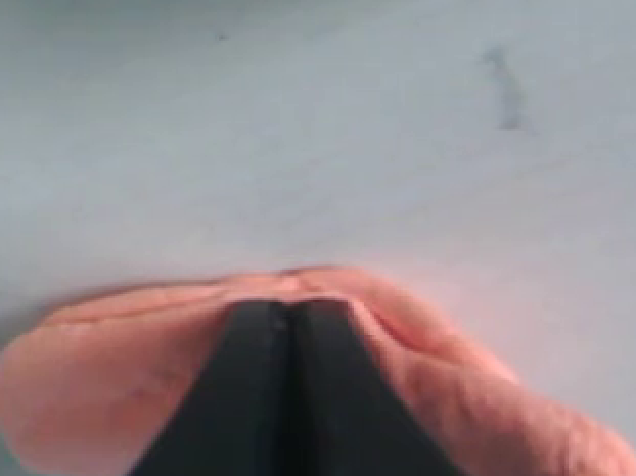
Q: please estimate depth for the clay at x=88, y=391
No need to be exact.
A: 11 cm.
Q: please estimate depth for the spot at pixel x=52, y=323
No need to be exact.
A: 11 cm.
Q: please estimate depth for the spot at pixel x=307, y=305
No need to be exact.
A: 11 cm.
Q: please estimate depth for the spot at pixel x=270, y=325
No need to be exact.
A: 11 cm.
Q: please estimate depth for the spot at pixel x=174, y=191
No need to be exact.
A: 10 cm.
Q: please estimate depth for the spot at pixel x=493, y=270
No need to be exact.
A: 10 cm.
